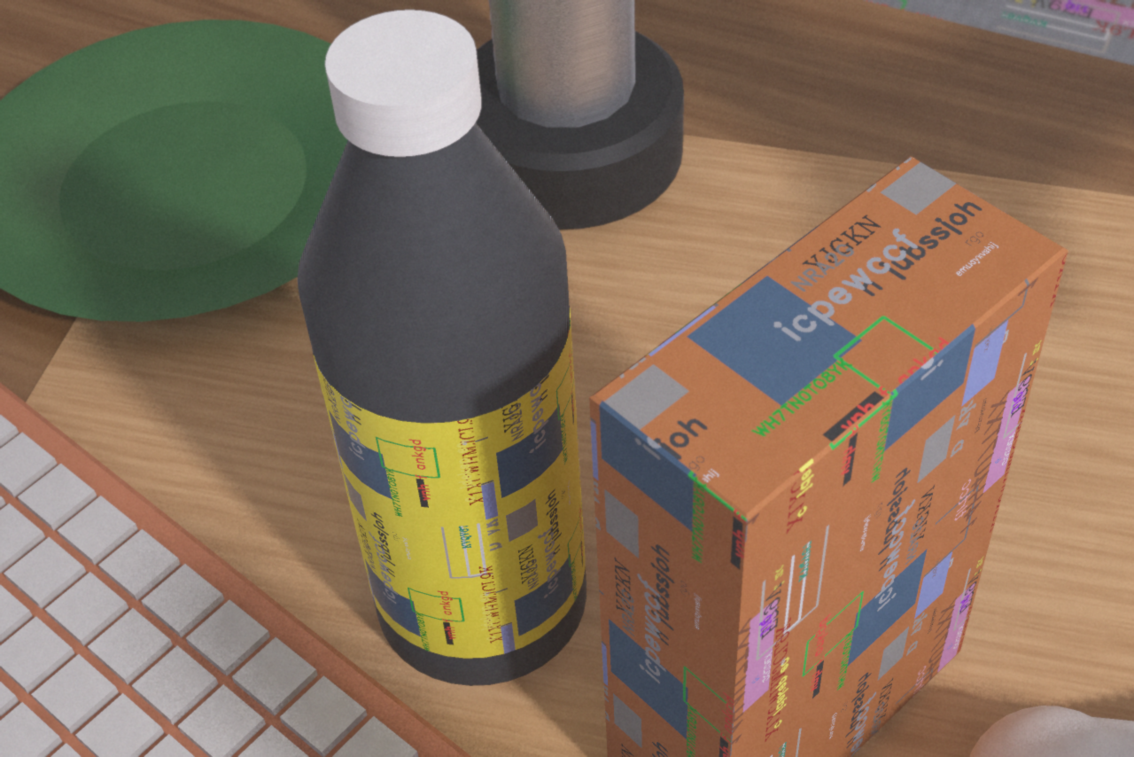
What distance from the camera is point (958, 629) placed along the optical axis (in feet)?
1.435

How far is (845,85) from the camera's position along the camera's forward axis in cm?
61.2

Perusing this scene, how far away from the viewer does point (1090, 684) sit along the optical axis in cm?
44.4

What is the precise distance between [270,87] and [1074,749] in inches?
14.90

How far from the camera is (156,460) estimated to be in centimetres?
50.9

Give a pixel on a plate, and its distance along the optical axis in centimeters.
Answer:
[166,170], 59.0 centimeters

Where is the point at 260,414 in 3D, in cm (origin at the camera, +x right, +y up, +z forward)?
(-9.7, -1.1, 51.9)

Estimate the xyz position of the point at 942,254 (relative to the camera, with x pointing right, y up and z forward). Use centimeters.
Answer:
(7.6, 2.5, 33.2)

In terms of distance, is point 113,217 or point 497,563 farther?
point 113,217

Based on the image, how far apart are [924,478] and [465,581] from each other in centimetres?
12.4

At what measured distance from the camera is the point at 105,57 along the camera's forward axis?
0.619m

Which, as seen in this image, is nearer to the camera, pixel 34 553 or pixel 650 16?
pixel 34 553

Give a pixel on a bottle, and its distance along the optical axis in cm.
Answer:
[446, 362], 34.9 cm

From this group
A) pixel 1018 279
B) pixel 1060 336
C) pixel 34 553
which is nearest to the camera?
pixel 1018 279

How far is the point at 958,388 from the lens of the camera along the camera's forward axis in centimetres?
33.2

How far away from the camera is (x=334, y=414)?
38.3 centimetres

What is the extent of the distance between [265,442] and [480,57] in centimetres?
16.2

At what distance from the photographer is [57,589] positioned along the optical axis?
45.9 cm

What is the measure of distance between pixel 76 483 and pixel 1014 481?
0.280m
